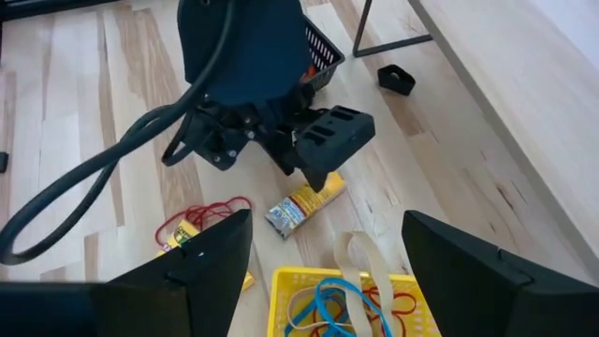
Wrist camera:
Prompt: Does the TCP fall short of the yellow basket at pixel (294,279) after 0.2m along its heading? Answer yes or no.
Response: no

Prompt: How far is the yellow packet at pixel (304,201) from my fingertips? No need to be exact.
Response: 0.23m

Prompt: In the wrist cam view, is the yellow basket up or down from where the gripper points, and by how much? No need to be exact.
Response: down 0.14m

Prompt: Does reaching the yellow basket mean moving the hand left or right?
Response: left

